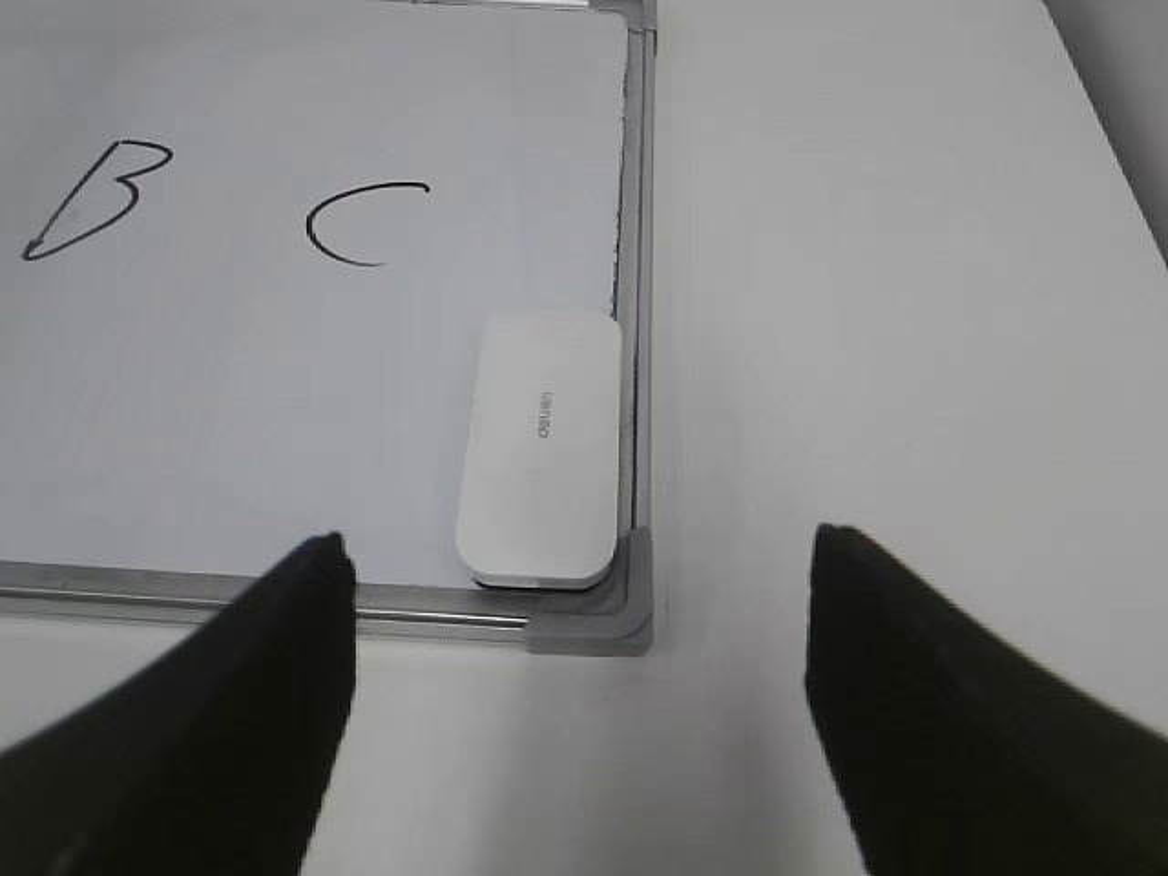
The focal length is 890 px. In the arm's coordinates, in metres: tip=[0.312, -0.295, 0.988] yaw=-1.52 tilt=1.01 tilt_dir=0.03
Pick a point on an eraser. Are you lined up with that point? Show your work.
Eraser: at (541, 448)
Spot straight below the gripper: (545, 835)
Offset right in the picture ≈ -0.003 m
Offset up in the picture ≈ 0.135 m
Picture right, in the arm's axes = (cos(yaw), sin(yaw)) = (cos(-1.52), sin(-1.52)) = (0.051, -0.999)
Picture up, in the arm's axes = (-sin(yaw), cos(yaw)) = (0.999, 0.051)
Move = offset right × picture right + offset up × picture up = -0.003 × (0.051, -0.999) + 0.135 × (0.999, 0.051) = (0.135, 0.010) m
Goal = tip + move = (0.312, -0.295) + (0.135, 0.010) = (0.447, -0.285) m
Distance to move = √(0.135² + 0.010²) = 0.135 m
Lined up (within 0.02 m)? 0.135 ≥ 0.02, so no
